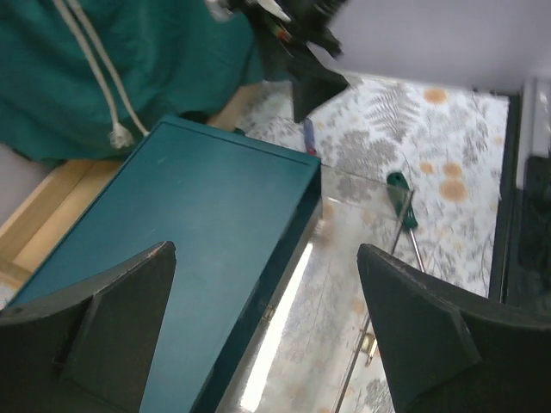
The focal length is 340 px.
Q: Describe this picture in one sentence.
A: Two dark gripper fingers reach toward a teal box with a clear plastic part beside it, on a patterned surface with a screwdriver, a draped cloth and some blurry black equipment around it.
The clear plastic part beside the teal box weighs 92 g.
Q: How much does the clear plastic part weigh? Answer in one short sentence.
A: The clear plastic part weighs 92 g.
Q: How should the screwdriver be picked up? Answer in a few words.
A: Grip it by the handle.
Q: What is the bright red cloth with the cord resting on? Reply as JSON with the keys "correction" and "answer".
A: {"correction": "The cloth is dark teal green, not bright red.", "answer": "a light wooden frame or tray"}
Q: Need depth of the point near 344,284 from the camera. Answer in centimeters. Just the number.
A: 47.1
